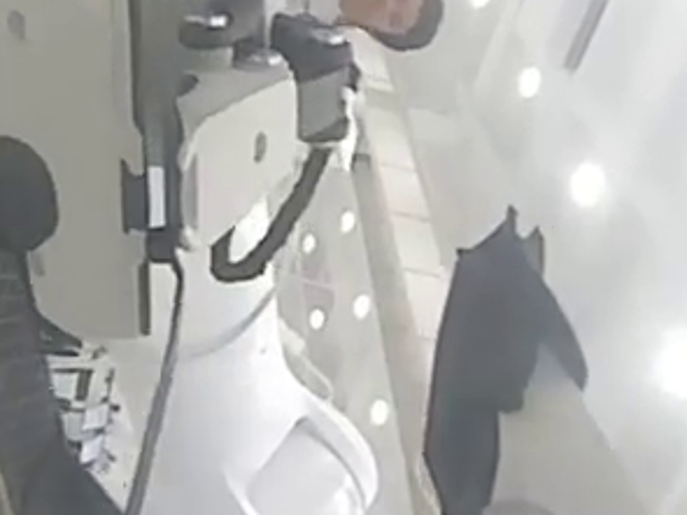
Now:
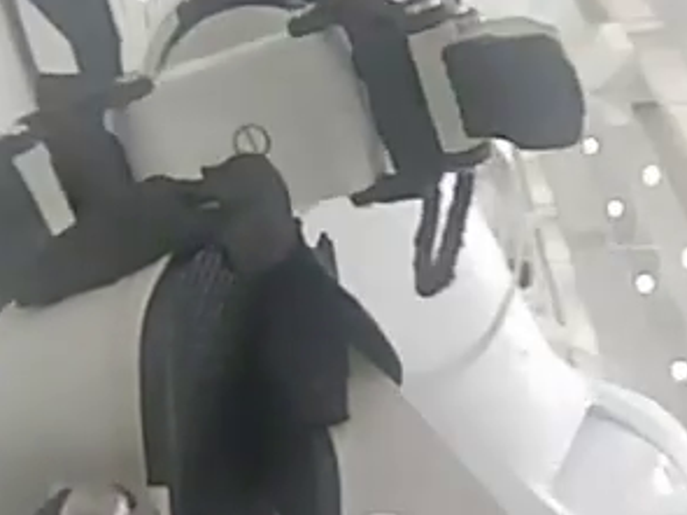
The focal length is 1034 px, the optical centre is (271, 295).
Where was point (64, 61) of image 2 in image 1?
out of view
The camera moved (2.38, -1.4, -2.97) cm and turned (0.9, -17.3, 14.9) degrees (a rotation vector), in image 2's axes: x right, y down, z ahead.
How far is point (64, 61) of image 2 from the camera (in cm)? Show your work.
Same point in image 1: out of view, so can't triangulate
Estimated depth ~ 233.5 cm
